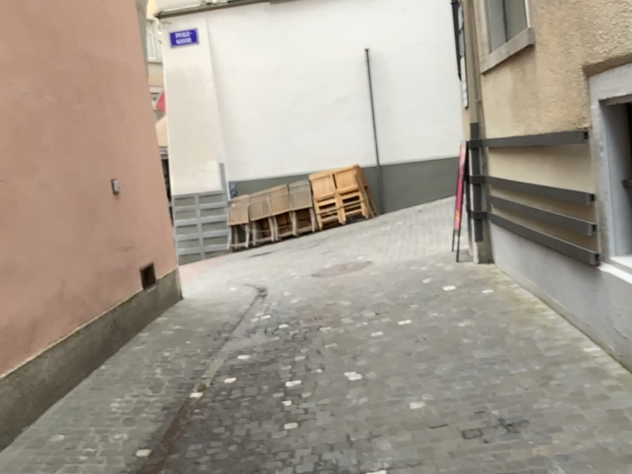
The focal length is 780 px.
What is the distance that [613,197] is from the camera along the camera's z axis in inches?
169

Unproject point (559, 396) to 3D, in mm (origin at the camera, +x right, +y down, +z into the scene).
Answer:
(1242, 816, 3932)

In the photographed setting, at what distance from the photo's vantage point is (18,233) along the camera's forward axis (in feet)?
16.2

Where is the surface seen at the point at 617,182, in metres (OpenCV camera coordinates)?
(1.66, -0.30, 4.26)

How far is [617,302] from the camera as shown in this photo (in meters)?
4.08

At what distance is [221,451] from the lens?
400cm

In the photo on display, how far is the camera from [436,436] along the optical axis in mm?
3730

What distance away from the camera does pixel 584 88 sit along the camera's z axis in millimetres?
4429

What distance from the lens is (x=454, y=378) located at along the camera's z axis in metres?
4.51

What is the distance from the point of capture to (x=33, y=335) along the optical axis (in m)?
4.93

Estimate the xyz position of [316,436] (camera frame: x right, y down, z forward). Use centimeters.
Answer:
(0, 103, 400)

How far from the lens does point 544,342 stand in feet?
16.1
